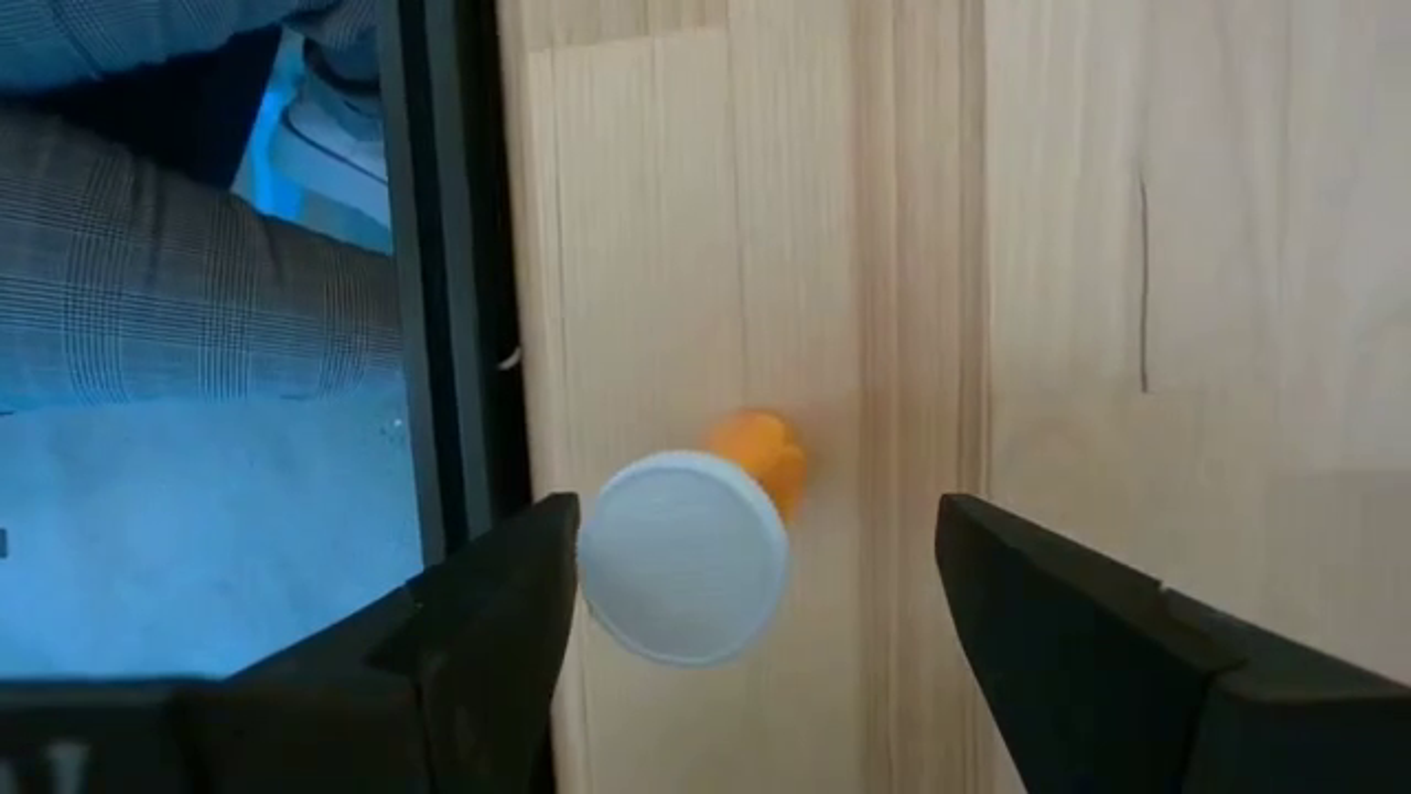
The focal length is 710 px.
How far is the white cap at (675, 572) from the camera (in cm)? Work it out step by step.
Real span ≈ 2.7 cm
Opposite edges: (634, 649), (735, 465)
Apparent span = √((735 − 634)² + (649 − 465)²) = 210 px
Depth = focal length × real span ÷ apparent span = 710 × 2.7 ÷ 210 = 9.1 cm
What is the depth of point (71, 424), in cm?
110.0
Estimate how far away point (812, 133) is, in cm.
12.9
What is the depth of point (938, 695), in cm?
13.1
